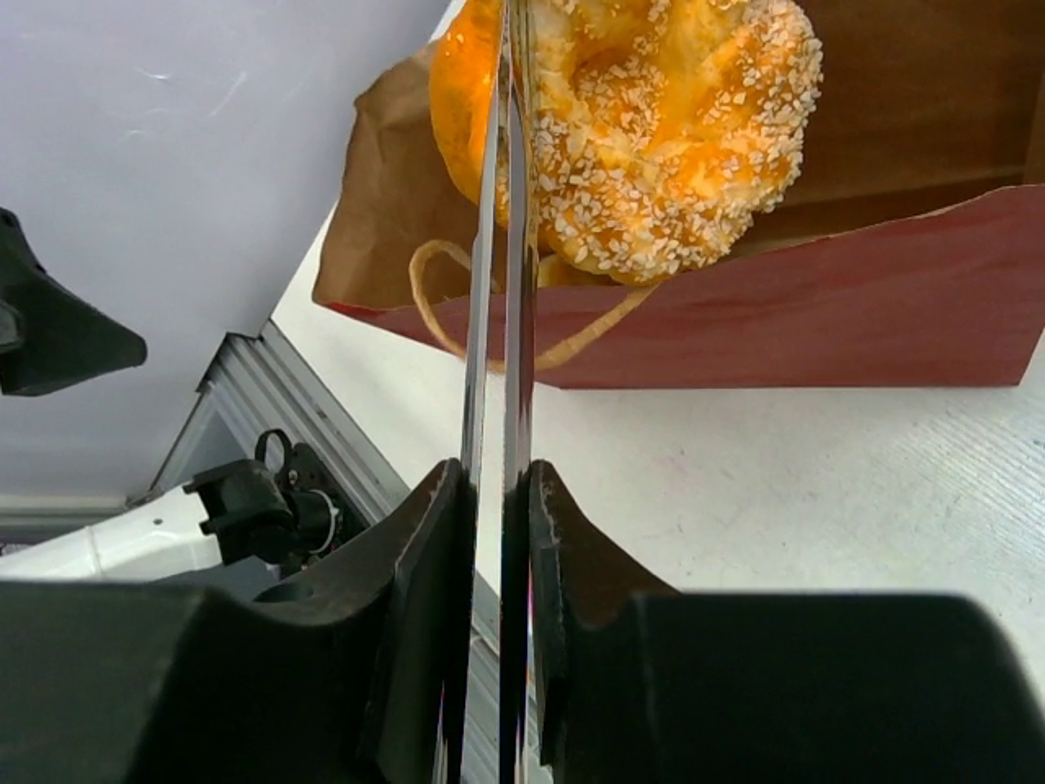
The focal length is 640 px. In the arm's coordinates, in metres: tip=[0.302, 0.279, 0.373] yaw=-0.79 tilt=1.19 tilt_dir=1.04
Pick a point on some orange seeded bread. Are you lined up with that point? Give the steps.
Orange seeded bread: at (670, 131)
Going straight down, the gripper lands at: (791, 525)
Error right in the picture ≈ 0.028 m, after correcting for the viewing angle (in raw pixels, the point is left of the landing spot)
Error up in the picture ≈ 0.114 m
Picture right, in the arm's axes = (cos(yaw), sin(yaw)) = (cos(-0.79), sin(-0.79)) = (0.704, -0.710)
Picture up, in the arm's axes = (-sin(yaw), cos(yaw)) = (0.710, 0.704)
Move = error right × picture right + error up × picture up = 0.028 × (0.704, -0.710) + 0.114 × (0.710, 0.704) = (0.101, 0.060) m
Target = tip + move = (0.302, 0.279) + (0.101, 0.060) = (0.403, 0.339) m
Distance to move = √(0.101² + 0.060²) = 0.117 m
Lined up (within 0.02 m)? 0.117 ≥ 0.02, so no
